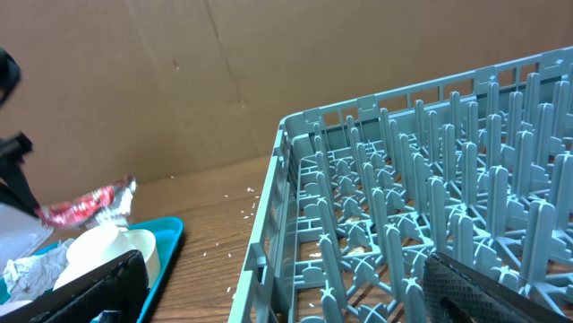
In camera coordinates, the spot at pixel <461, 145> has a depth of 41 centimeters.
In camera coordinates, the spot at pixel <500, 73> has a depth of 48 centimeters.
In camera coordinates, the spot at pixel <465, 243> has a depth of 24 centimeters.
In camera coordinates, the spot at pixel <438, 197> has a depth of 26 centimeters.
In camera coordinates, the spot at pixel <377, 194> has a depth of 27 centimeters.
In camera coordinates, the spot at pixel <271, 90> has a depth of 58 centimeters.
